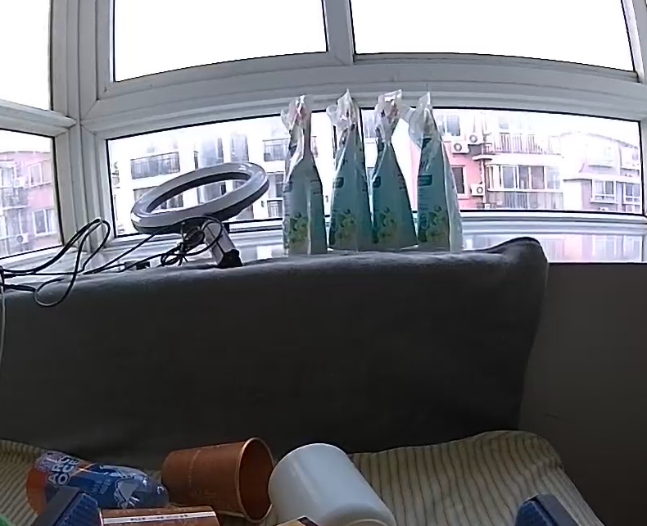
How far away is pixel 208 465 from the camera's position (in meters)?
0.377

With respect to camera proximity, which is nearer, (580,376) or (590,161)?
(580,376)

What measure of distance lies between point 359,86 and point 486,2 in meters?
0.471

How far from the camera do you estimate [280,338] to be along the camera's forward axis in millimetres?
525

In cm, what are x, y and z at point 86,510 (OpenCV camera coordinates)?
(-5.4, 5.4, 9.4)

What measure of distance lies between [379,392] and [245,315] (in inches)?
6.51

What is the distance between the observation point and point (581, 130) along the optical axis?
126.9 centimetres

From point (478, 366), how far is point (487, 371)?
0.013 m

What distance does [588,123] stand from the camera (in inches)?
49.79

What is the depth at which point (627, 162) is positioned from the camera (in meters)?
1.271

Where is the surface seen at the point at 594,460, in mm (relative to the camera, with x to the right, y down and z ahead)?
(350, 236, 540)

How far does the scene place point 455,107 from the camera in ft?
4.177

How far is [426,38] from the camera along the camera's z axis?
1.262 metres

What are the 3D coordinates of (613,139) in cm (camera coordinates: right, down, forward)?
(83.1, -39.0, 126.4)

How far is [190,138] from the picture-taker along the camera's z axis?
1316 millimetres

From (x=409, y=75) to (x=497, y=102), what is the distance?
0.239 meters

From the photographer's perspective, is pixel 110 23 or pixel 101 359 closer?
pixel 101 359

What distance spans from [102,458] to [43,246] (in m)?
0.842

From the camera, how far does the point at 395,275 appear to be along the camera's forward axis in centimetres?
51.8

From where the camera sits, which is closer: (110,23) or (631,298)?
(631,298)

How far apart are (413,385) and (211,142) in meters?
0.999
